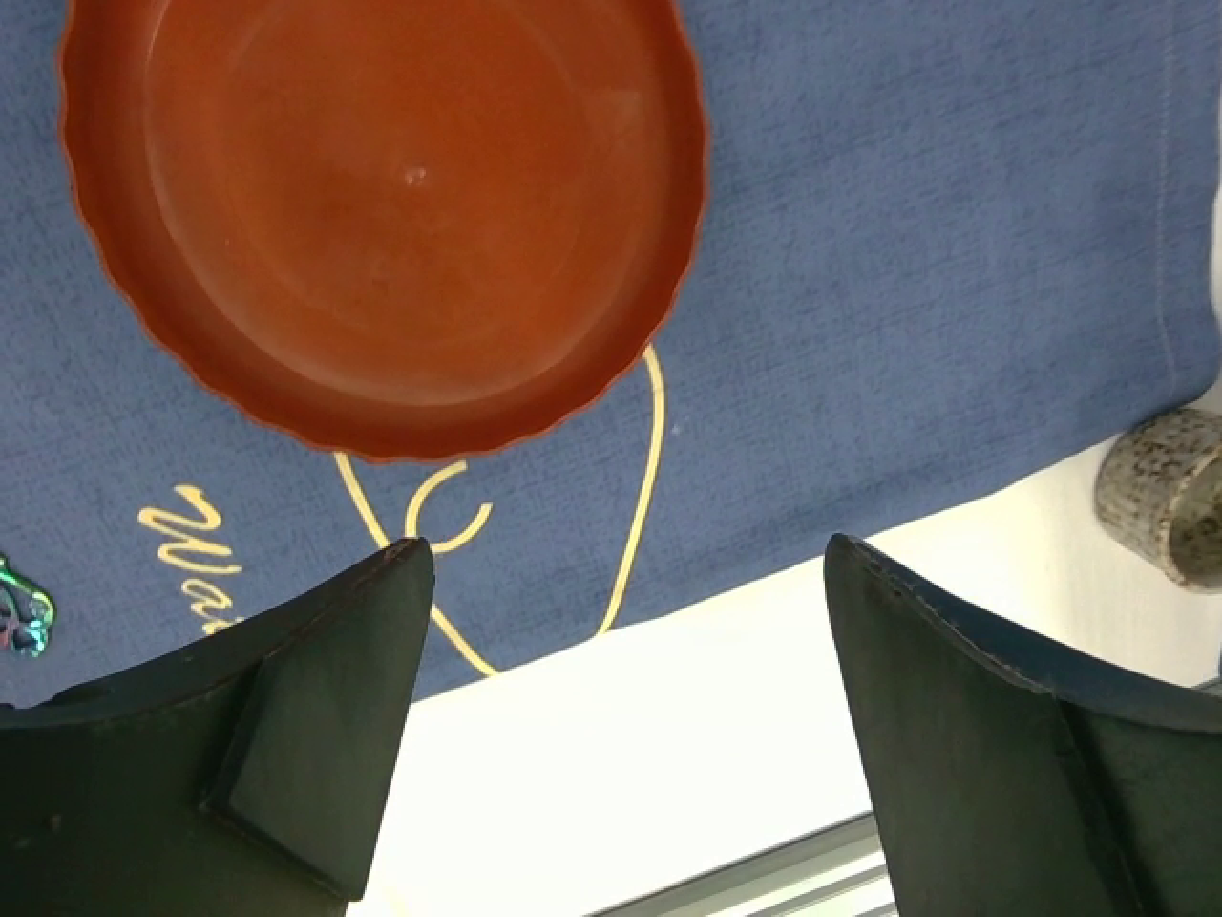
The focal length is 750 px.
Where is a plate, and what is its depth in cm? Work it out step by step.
Location: (401, 220)
Edges: (90, 230), (697, 230)
Span in the image = 697 - 90 = 607 px
True span ≈ 17.0 cm
Depth = focal length · true span / span in the image = 750 · 17.0 / 607 = 21.0 cm
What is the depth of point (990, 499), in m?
0.310
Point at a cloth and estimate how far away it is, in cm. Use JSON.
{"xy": [948, 287], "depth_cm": 26.9}
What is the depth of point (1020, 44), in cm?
24.4
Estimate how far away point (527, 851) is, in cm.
33.3
